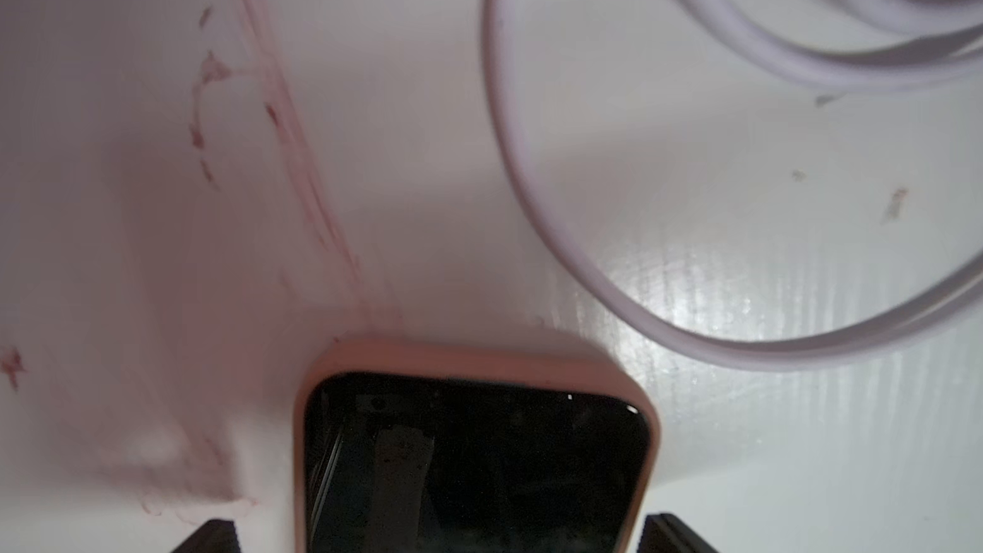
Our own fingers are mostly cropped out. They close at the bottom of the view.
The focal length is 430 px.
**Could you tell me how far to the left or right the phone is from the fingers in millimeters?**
Right by 7 millimetres.

